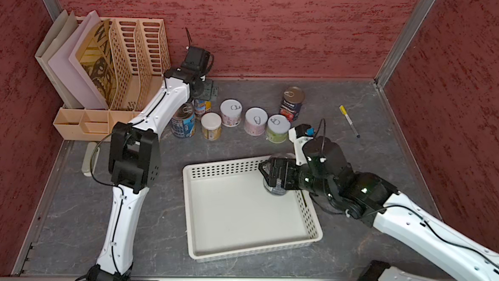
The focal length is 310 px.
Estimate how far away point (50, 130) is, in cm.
101.0
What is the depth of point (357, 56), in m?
1.19
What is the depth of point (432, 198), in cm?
97.7
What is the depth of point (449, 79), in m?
0.91
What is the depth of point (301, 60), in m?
1.20
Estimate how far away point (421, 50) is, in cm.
103.4
